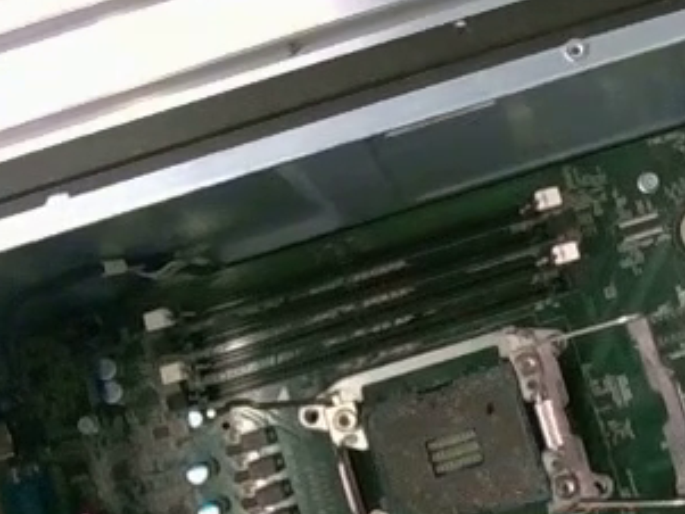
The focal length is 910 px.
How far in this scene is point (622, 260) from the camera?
327mm

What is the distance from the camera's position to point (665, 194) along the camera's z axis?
327 mm

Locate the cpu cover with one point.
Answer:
(622, 410)

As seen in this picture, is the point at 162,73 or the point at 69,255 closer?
the point at 69,255

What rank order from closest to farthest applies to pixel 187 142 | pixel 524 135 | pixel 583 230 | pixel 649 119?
pixel 187 142
pixel 524 135
pixel 649 119
pixel 583 230

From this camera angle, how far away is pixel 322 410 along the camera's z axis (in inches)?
13.23

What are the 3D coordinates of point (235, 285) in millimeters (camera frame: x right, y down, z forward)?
(-39, 11, 347)

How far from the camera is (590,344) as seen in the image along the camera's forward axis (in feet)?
1.068

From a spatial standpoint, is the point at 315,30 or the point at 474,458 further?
the point at 315,30

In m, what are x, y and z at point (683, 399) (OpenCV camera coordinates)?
(0.125, 0.052, 0.319)

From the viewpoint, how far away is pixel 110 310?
35.4 cm

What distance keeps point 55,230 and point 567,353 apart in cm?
19.4

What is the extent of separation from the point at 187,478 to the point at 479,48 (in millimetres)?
208

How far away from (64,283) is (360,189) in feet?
0.326

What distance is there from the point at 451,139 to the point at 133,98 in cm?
17.5

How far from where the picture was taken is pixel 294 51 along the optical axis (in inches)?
14.98

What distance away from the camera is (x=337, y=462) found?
329 mm

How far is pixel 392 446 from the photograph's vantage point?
329mm
